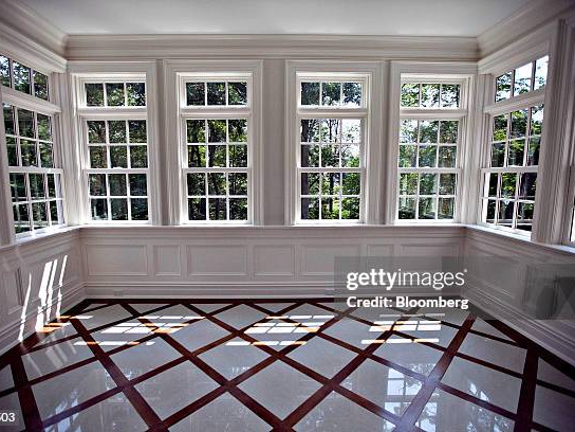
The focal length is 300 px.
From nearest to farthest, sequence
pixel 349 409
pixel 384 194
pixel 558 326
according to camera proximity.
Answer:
pixel 349 409 < pixel 558 326 < pixel 384 194

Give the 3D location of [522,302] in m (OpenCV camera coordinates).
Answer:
(2.23, 0.82, 2.92)

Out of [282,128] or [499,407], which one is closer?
[499,407]

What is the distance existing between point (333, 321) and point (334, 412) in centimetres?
120

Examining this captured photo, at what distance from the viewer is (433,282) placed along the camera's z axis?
379cm

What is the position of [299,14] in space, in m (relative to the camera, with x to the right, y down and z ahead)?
(0.11, -1.92, 2.85)

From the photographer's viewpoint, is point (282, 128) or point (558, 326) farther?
point (282, 128)

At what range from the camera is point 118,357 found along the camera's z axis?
7.60ft

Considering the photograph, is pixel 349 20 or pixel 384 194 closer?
pixel 349 20

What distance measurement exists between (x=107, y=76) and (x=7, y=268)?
2.26 meters

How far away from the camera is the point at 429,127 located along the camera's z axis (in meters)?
3.68

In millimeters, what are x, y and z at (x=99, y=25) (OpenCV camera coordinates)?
(-1939, -1958, 2993)

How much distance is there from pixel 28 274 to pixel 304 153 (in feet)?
10.1

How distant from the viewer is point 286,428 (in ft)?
5.55

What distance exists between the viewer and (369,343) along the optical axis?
259 cm

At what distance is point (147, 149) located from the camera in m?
3.39

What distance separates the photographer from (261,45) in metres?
3.29

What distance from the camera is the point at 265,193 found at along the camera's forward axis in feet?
11.5

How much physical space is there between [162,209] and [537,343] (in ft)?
12.8

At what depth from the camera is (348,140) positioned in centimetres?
361

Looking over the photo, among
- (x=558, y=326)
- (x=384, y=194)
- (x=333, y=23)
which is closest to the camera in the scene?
(x=558, y=326)

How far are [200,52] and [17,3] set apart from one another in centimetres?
159

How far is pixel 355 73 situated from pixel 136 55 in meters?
2.47
